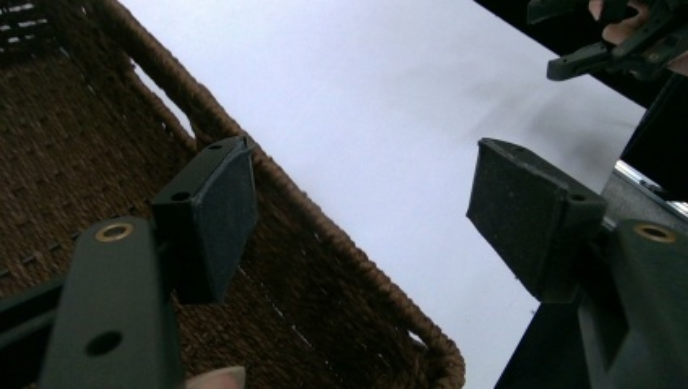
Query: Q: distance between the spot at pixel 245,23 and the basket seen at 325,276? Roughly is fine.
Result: 13 inches.
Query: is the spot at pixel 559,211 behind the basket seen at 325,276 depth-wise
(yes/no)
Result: No.
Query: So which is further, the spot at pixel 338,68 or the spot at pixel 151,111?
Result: The spot at pixel 338,68.
